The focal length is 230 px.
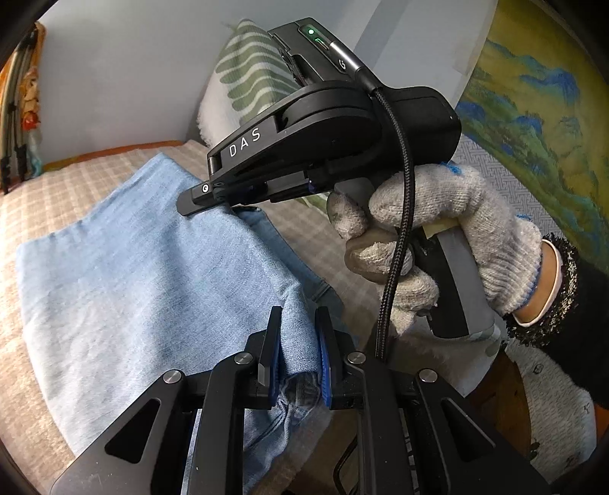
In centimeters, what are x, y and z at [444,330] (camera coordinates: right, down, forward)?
(8.4, 4.5, 11.3)

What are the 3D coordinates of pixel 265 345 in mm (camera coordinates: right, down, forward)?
(-13, 35, 82)

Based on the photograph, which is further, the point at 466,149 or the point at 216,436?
the point at 466,149

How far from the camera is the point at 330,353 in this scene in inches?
3.21

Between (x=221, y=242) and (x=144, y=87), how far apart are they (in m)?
0.382

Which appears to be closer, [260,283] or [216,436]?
[216,436]

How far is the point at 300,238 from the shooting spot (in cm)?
40.2

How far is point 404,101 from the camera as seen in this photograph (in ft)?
0.270

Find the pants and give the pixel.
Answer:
[145,289]

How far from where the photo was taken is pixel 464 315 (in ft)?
0.334

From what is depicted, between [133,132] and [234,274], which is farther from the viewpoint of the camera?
[133,132]

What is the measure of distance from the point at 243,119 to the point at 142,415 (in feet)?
1.912

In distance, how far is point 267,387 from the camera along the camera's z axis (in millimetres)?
66

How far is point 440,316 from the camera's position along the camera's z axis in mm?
114

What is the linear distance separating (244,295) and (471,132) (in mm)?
1353

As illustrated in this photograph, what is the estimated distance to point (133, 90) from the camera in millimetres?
253

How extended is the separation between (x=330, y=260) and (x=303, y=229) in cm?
8.5

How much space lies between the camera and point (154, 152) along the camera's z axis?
371mm
